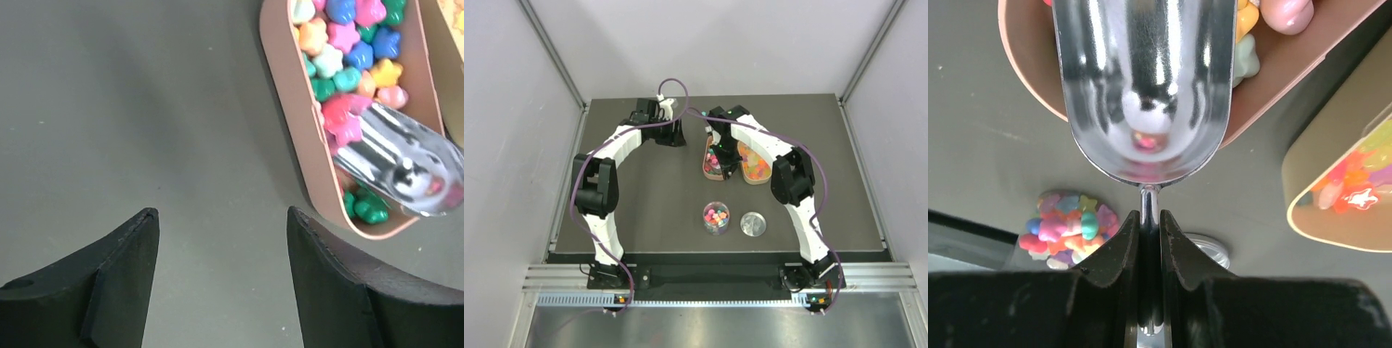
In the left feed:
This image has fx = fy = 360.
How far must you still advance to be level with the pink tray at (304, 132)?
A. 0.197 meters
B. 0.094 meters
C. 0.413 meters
B
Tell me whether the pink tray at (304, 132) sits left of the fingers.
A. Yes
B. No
B
